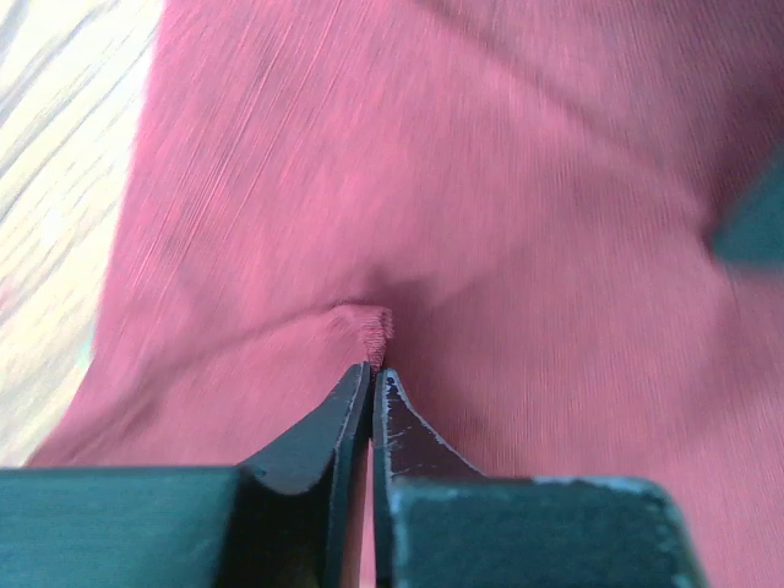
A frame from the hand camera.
Operator: How far is the cloth at pixel <502, 178> beyond where the jaws currently end, along the gripper axis in centimetres?
Robot: approximately 4.4 cm
Operator: In image terms, is the cloth at pixel <502, 178> left of the end effector?
Robot: nope
